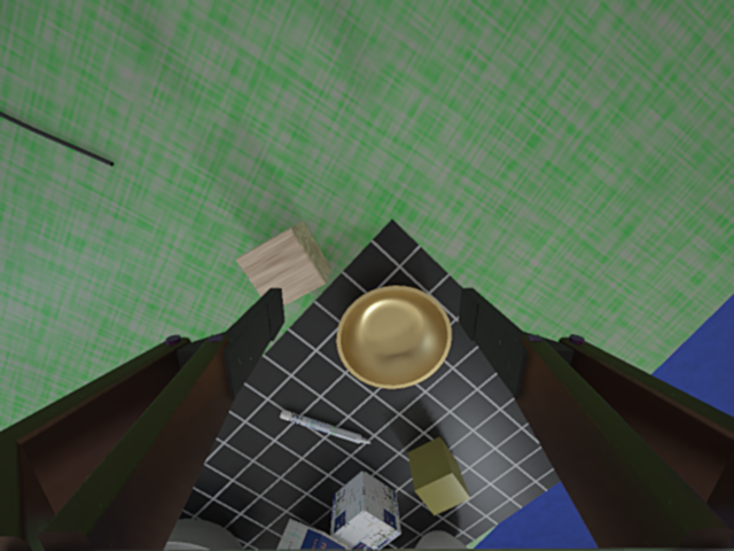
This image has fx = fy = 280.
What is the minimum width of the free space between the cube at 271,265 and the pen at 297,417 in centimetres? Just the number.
12.1
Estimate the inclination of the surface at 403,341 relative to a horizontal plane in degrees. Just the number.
1
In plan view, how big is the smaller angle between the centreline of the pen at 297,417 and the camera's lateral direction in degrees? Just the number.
24
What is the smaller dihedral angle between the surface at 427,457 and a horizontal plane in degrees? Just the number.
90
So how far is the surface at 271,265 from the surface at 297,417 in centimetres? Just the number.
16.5
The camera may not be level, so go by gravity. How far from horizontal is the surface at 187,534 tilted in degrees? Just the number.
80
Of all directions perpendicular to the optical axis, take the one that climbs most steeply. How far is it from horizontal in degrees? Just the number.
17
